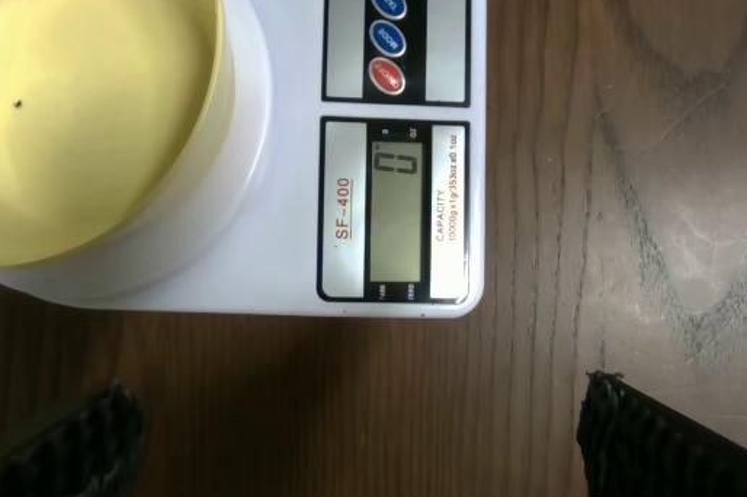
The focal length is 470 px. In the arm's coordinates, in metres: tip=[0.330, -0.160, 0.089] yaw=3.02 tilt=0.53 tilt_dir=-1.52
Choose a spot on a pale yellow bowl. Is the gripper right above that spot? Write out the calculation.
Pale yellow bowl: at (60, 73)
Spot straight below the gripper: (383, 341)
Offset right in the image ~ -0.108 m
Offset up in the image ~ 0.095 m
Image right, in the arm's axes = (cos(yaw), sin(yaw)) = (cos(3.02), sin(3.02)) = (-0.993, 0.121)
Image up, in the arm's axes = (-sin(yaw), cos(yaw)) = (-0.121, -0.993)
Move = offset right * image right + offset up * image up = -0.108 * (-0.993, 0.121) + 0.095 * (-0.121, -0.993) = (0.096, -0.107) m
Goal = tip + move = (0.330, -0.160) + (0.096, -0.107) = (0.426, -0.267) m
Distance to move = sqrt(0.096**2 + (-0.107)**2) = 0.144 m
Lined up (within 0.02 m)? 0.144 >= 0.02, so no
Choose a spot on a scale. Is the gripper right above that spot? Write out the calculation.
Scale: at (327, 224)
Spot straight below the gripper: (383, 341)
Offset right in the image ~ -0.020 m
Offset up in the image ~ 0.045 m
Image right, in the arm's axes = (cos(yaw), sin(yaw)) = (cos(3.02), sin(3.02)) = (-0.993, 0.121)
Image up, in the arm's axes = (-sin(yaw), cos(yaw)) = (-0.121, -0.993)
Move = offset right * image right + offset up * image up = -0.020 * (-0.993, 0.121) + 0.045 * (-0.121, -0.993) = (0.014, -0.047) m
Goal = tip + move = (0.330, -0.160) + (0.014, -0.047) = (0.344, -0.207) m
Distance to move = sqrt(0.014**2 + (-0.047)**2) = 0.049 m
Lined up (within 0.02 m)? 0.049 >= 0.02, so no
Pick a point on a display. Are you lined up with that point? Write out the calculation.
Display: at (396, 156)
Spot straight below the gripper: (383, 341)
Offset right in the image ~ 0.005 m
Offset up in the image ~ 0.071 m
Image right, in the arm's axes = (cos(yaw), sin(yaw)) = (cos(3.02), sin(3.02)) = (-0.993, 0.121)
Image up, in the arm's axes = (-sin(yaw), cos(yaw)) = (-0.121, -0.993)
Move = offset right * image right + offset up * image up = 0.005 * (-0.993, 0.121) + 0.071 * (-0.121, -0.993) = (-0.014, -0.070) m
Goal = tip + move = (0.330, -0.160) + (-0.014, -0.070) = (0.316, -0.230) m
Distance to move = sqrt((-0.014)**2 + (-0.070)**2) = 0.071 m
Lined up (within 0.02 m)? 0.071 >= 0.02, so no
